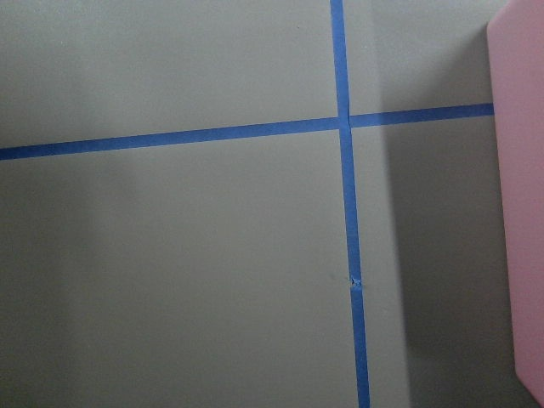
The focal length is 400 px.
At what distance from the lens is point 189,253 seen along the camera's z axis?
0.339 meters

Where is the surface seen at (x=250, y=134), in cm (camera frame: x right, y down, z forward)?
(-1.8, -5.9, 32.8)

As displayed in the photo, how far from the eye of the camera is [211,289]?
341 mm

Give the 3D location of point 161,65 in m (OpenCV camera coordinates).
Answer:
(-0.091, -0.117, 0.327)

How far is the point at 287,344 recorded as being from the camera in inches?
13.42

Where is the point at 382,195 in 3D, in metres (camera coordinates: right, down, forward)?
(0.090, -0.009, 0.326)

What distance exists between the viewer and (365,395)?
34.1cm

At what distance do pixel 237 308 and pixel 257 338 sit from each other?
0.102 feet

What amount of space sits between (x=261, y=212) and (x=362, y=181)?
88 mm

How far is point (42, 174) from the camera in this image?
0.340 metres

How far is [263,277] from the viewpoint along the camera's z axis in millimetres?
337

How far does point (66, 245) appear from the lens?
34.4cm

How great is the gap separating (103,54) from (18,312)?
23.8cm

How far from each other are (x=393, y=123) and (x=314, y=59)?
8.3 cm

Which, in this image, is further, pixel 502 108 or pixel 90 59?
pixel 90 59

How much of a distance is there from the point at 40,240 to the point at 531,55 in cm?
39.9

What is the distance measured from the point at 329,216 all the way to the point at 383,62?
13.1 centimetres

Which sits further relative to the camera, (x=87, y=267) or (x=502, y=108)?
(x=87, y=267)

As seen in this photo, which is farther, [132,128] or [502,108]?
[132,128]

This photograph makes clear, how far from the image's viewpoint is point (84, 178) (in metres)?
0.338

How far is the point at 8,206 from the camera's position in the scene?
34.3 centimetres
